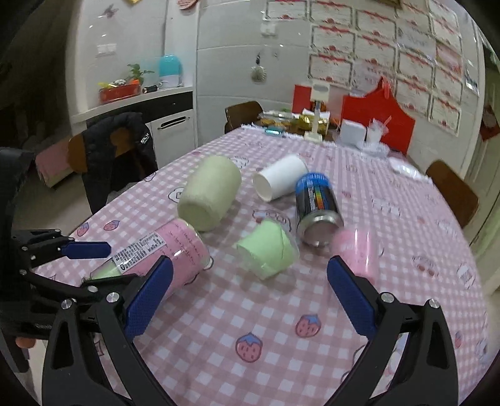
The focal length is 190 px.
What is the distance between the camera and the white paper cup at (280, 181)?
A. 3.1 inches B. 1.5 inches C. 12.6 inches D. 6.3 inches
C
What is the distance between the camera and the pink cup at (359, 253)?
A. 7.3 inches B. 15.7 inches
A
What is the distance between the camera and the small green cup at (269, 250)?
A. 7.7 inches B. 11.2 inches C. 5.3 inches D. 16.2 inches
A
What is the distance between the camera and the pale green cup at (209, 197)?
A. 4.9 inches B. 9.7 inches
B
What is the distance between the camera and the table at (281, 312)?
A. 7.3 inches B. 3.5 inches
A
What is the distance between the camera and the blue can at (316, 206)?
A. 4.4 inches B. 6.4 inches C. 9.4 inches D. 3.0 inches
C
